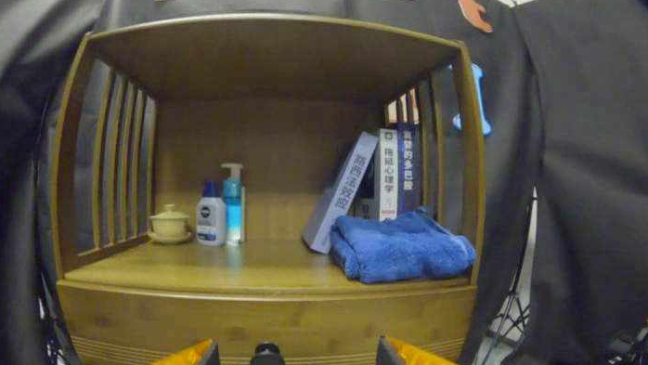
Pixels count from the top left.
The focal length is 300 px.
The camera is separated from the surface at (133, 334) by 26.0 centimeters.
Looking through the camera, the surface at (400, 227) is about 44.8 centimeters away.
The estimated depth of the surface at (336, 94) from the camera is 66.6 centimeters.
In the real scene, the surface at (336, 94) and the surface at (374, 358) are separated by 59.5 centimeters, point to point.
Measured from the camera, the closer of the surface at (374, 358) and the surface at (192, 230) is the surface at (374, 358).
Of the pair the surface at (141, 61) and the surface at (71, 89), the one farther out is the surface at (141, 61).
